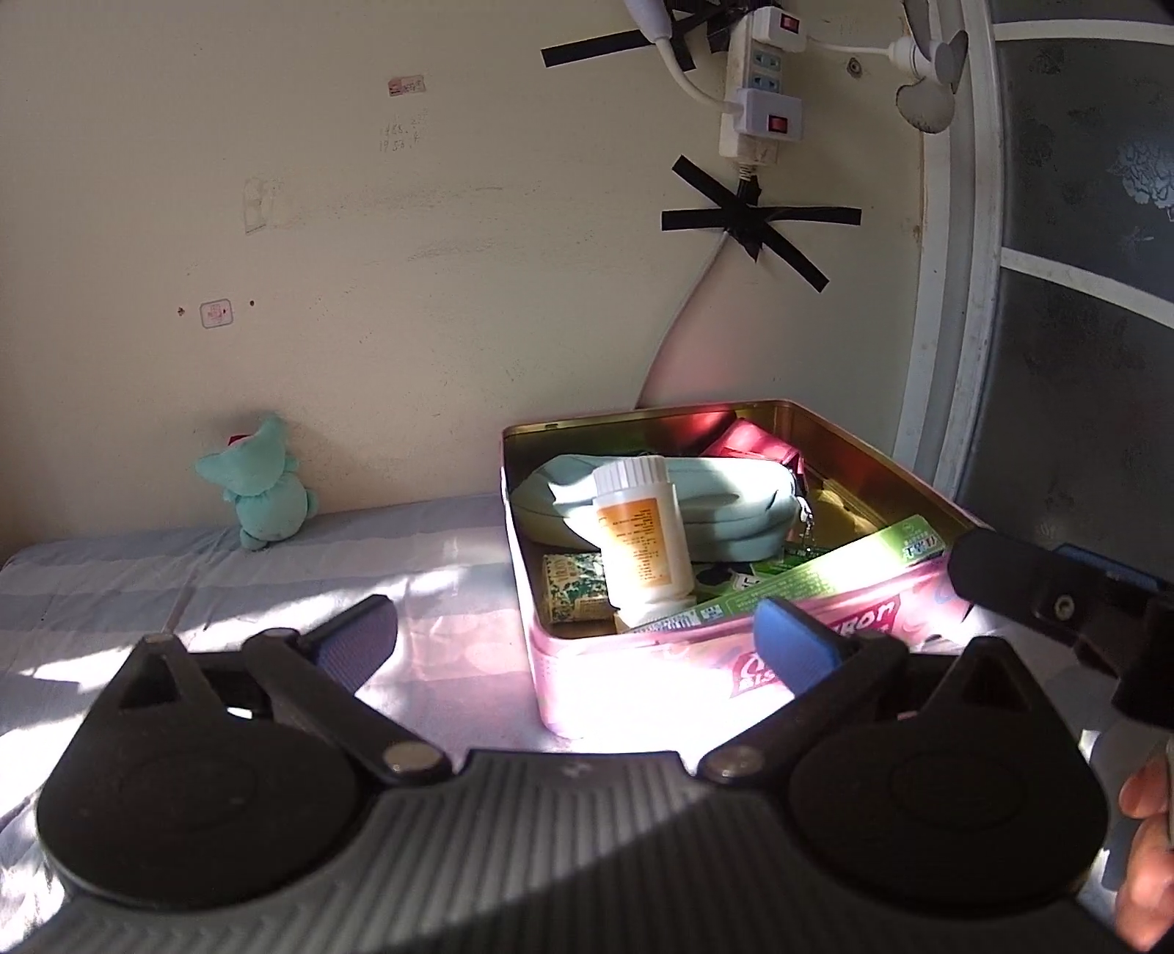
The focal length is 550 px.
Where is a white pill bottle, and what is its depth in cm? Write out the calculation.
Location: (643, 544)
Edges: (599, 548), (684, 529)
Size in pixels = sqrt((684 - 599)^2 + (548 - 529)^2) = 87 px
True size ≈ 4.9 cm
Distance from the camera = focal length * true size / size in pixels = 550 * 4.9 / 87 = 31.0 cm
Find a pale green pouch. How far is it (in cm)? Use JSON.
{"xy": [727, 507], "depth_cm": 33.7}
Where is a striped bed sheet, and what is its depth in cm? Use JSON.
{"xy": [221, 573], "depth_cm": 40.0}
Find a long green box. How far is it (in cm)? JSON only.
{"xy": [830, 573], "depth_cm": 27.0}
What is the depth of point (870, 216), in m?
0.484
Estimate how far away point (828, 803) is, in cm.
5.1
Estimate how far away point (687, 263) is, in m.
0.472
